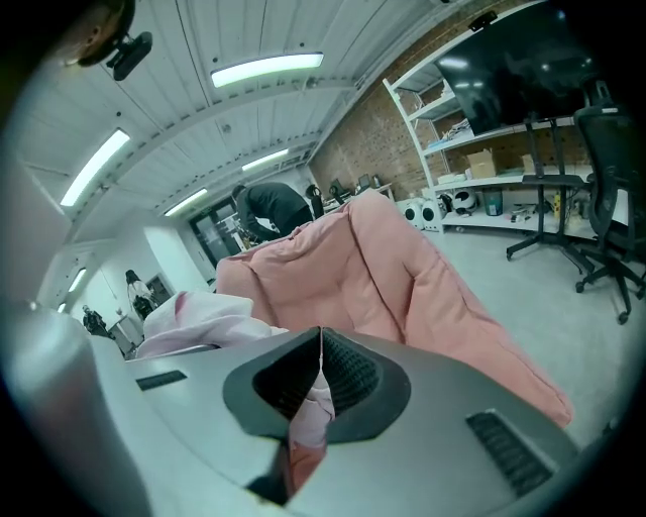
> Give me the depth of the surface at (286,290).
a: 1.0 feet
b: 0.6 feet
c: 0.4 feet
d: 1.6 feet
d
> Where along the depth axis is the surface at (181,249), counting from the camera?
a: 11.1 feet
b: 6.0 feet
a
> Depth estimate for the surface at (319,204), please.
a: 3.7 feet
b: 5.9 feet
c: 9.3 feet
b
> How far back from the lens is the surface at (398,137)?
a: 24.8 feet
b: 12.6 feet
c: 6.4 feet
d: 48.9 feet
c
> What distance is the surface at (237,237) from the camera at?
a: 3.2 feet
b: 6.9 feet
b
> what is distance of the surface at (320,183) to the camera
a: 7.5 feet
b: 16.6 feet
c: 5.0 feet
d: 11.2 feet
b
